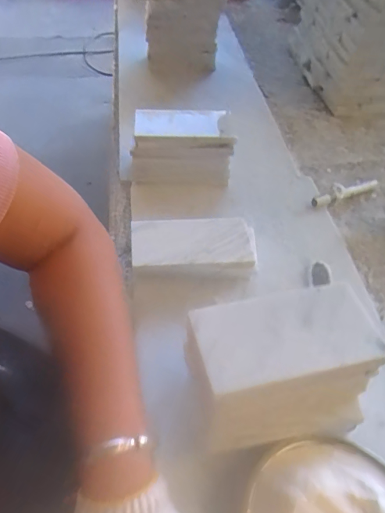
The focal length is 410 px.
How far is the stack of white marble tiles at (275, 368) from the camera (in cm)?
36.3
